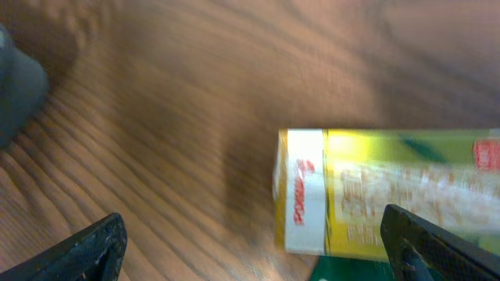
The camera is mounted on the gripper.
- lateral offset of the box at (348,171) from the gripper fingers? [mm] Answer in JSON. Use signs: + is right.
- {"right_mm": 46}
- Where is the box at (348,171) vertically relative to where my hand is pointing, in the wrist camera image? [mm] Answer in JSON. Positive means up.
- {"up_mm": 10}
